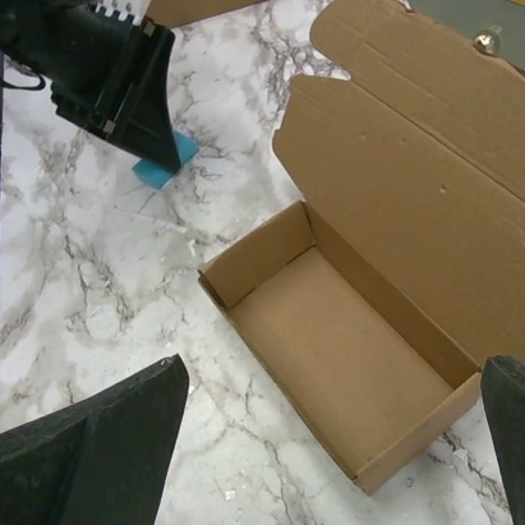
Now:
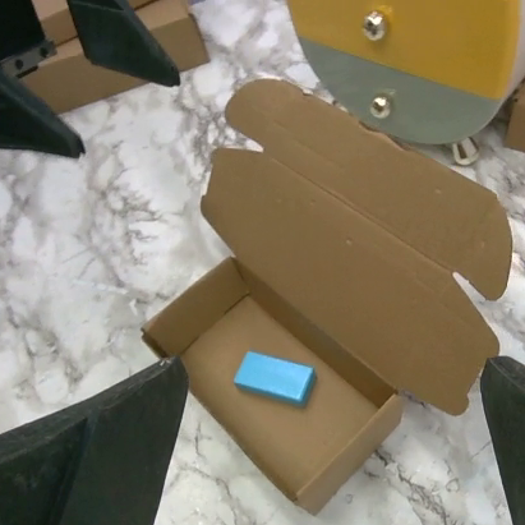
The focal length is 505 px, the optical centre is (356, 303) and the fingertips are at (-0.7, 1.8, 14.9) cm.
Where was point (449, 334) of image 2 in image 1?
out of view
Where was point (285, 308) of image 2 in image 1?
[356, 263]
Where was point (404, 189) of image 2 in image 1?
[522, 129]
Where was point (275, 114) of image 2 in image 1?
[368, 34]
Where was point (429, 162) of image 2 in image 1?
out of view
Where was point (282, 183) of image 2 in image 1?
[369, 117]
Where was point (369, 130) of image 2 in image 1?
[485, 55]
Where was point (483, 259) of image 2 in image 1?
out of view
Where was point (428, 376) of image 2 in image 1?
[523, 356]
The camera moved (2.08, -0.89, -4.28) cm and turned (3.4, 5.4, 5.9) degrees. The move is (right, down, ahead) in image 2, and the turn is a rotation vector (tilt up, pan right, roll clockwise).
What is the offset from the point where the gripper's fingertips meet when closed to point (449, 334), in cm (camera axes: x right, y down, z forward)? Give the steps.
Match in image 1: out of view, so can't triangulate
Depth ≈ 29.3 cm
Right of the camera = (x - centre x) * depth / focal length = (449 - 356) * 29.3 / 505 = 5.4 cm
Down from the camera = (y - centre y) * depth / focal length = (334 - 303) * 29.3 / 505 = 1.8 cm
Offset = (right, down, depth) - fingertips = (5.4, 1.8, 29.3) - (-0.7, 1.8, 14.9) = (6.1, 0.0, 14.4) cm
Is that point where the fingertips would close? no
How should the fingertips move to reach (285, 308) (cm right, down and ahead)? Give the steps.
Match in image 1: (356, 263)
Lens distortion: small
With the camera's turn undone = (356, 263) rotated by (-3.4, -5.4, -5.9) degrees = (306, 296)
Shift in x = 306 - 285 = 21 px
Pixels from centre = 306 - 356 = -50 px
Depth = (focal length * move right - pixels from centre * move ahead) / shift = (505 * 2.08 - (-50) * (-4.28)) / 21 = (1050.4 - 214) / 21 = 836.4 / 21 = 39.8 cm
Right of the camera = (x - centre x) * depth / focal length = (285 - 356) * 39.8 / 505 = -5.6 cm
Down from the camera = (y - centre y) * depth / focal length = (308 - 303) * 39.8 / 505 = 0.4 cm
Offset = (right, down, depth) - fingertips = (-5.6, 0.4, 39.8) - (-0.7, 1.8, 14.9) = (-4.9, -1.4, 24.9) cm
Is that point where the fingertips would close? no
